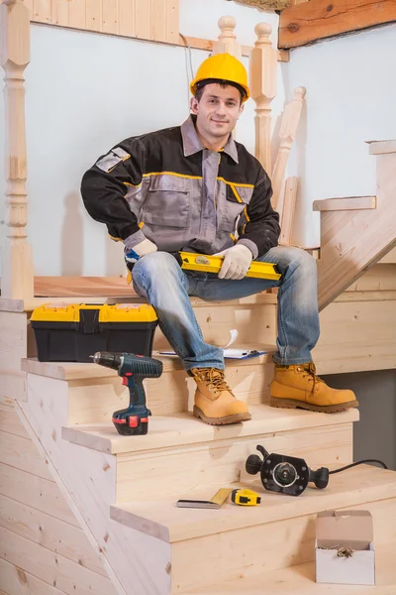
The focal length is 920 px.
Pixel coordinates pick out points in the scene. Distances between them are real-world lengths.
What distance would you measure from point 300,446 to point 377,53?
185 cm

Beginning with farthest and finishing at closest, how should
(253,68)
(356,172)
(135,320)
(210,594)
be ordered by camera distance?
(356,172), (253,68), (135,320), (210,594)

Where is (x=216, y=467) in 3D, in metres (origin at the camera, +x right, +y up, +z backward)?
(0.05, -0.47, -2.54)

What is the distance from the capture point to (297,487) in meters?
2.46

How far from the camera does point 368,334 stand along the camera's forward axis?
3.74 meters

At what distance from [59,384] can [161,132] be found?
0.90 metres

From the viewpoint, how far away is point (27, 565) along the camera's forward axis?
109 inches

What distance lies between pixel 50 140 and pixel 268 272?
1144 millimetres

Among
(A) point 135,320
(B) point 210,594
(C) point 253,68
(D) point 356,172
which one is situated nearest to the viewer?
(B) point 210,594

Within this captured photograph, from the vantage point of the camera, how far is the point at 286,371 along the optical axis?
2.83 meters

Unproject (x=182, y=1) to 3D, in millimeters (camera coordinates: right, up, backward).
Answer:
(-64, 1234, -3824)

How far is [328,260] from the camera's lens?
320 cm

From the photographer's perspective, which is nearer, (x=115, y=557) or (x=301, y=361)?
(x=115, y=557)

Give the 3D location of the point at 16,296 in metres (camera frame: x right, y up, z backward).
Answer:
(-0.55, 0.00, -2.75)

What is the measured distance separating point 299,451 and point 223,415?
0.33 meters

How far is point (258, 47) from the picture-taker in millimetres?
3268

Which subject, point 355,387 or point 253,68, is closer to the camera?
point 253,68

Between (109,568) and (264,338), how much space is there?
1068 millimetres

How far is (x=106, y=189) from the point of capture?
2.70 m

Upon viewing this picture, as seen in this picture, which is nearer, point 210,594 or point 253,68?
point 210,594

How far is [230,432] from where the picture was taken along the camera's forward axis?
2539mm

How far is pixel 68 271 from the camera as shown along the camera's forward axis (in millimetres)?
3613

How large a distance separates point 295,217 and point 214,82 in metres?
1.43
